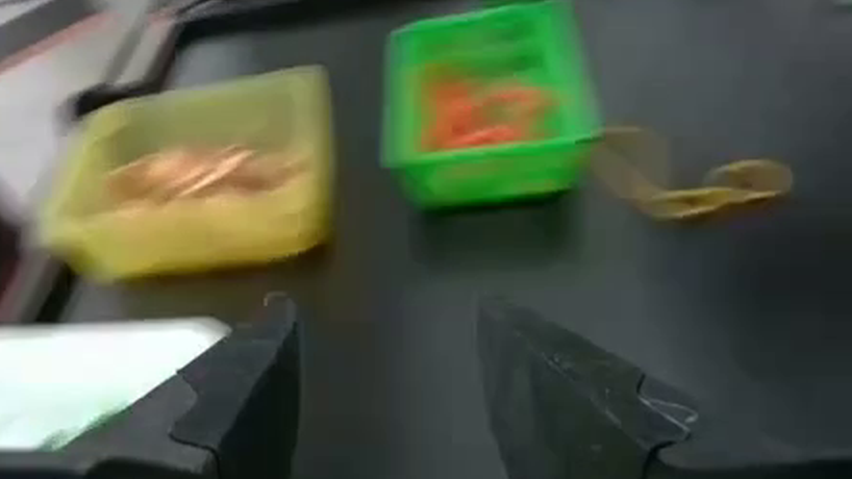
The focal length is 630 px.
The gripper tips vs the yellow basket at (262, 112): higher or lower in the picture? In the picture, the gripper tips appear lower than the yellow basket at (262, 112).
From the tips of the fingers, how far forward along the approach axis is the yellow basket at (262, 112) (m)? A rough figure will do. About 0.37 metres, forward only.
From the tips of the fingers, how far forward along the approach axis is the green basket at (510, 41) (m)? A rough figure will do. About 0.39 metres, forward only.
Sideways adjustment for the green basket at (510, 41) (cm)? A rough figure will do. That's 12 centimetres to the right.
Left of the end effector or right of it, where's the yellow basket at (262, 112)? For the yellow basket at (262, 112), it's left.
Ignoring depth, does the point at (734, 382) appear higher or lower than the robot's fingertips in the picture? The point at (734, 382) is lower in the picture.
